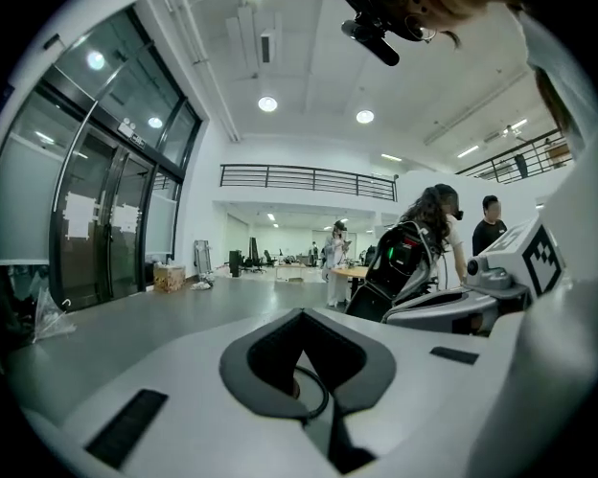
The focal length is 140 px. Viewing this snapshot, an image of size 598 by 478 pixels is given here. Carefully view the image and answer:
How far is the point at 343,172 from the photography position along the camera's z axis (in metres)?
4.637

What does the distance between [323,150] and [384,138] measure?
8.921ft

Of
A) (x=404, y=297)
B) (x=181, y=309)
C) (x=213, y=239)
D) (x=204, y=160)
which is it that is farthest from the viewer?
(x=213, y=239)

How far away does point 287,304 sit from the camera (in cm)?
263.6

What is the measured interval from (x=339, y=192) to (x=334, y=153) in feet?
5.083

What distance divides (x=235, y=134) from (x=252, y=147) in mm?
765

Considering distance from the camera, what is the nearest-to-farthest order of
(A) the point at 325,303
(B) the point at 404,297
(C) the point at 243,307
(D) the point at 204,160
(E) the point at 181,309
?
(B) the point at 404,297
(E) the point at 181,309
(C) the point at 243,307
(A) the point at 325,303
(D) the point at 204,160

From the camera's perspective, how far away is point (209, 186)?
3.856m

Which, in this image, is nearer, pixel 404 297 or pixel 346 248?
pixel 404 297

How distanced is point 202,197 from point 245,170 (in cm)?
170.9

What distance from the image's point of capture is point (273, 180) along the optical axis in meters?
4.528

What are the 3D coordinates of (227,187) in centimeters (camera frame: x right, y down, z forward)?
(-233.7, -169.2, 431.3)

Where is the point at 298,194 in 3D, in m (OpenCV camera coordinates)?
(-0.017, -1.400, 4.461)

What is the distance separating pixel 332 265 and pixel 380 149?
5228mm

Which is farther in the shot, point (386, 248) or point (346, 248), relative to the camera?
point (346, 248)

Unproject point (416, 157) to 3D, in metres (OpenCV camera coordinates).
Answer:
(5.163, -3.600, 4.799)

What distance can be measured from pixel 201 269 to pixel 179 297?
147.0 centimetres

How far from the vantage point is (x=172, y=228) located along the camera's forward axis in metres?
2.847

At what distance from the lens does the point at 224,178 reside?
173.89 inches

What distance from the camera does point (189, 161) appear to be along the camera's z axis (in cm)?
302.2

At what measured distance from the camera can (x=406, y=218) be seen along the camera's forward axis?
743mm

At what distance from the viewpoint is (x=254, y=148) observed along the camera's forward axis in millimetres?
4558

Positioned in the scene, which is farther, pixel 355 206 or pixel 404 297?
pixel 355 206
